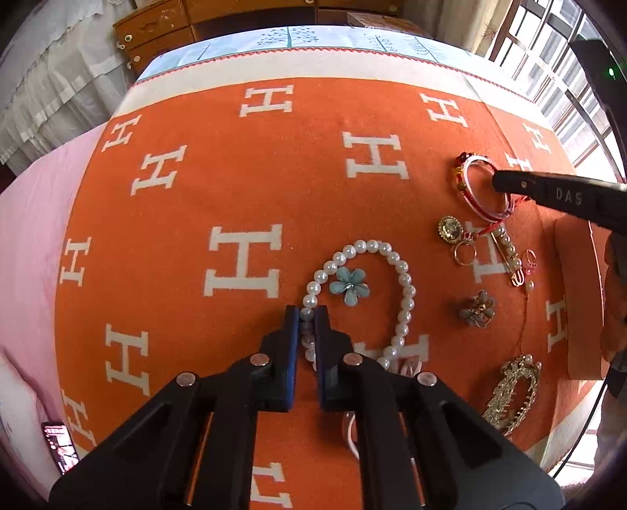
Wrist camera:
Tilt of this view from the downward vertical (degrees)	17 deg
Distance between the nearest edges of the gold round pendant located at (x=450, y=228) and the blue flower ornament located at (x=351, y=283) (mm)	60 mm
